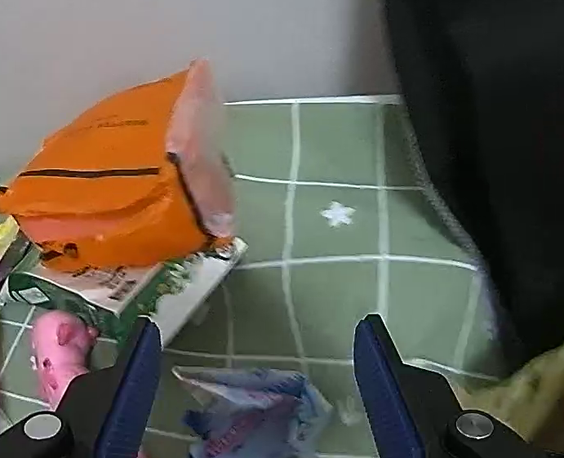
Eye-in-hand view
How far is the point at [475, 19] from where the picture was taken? I'd estimate 17.4 centimeters.
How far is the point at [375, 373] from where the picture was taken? I'd estimate 10.0 centimeters.
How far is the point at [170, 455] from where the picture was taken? I'd estimate 23.5 centimeters.
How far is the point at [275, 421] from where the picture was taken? I'd estimate 21.2 centimeters.
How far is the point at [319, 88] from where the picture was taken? I'd estimate 29.7 centimeters.
